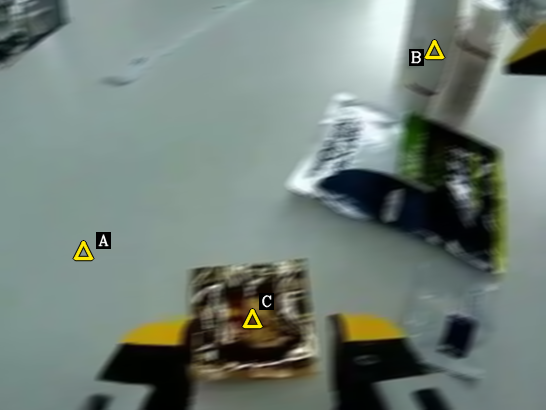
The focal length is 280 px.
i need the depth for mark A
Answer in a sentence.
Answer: The estimated depth of mark A from the camera is 16.0 cm.
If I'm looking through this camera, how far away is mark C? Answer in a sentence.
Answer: From the lens, mark C is about 11.7 cm away.
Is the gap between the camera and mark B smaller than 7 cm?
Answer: no
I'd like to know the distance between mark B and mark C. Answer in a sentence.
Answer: The actual distance between mark B and mark C is close to 20.6 cm.
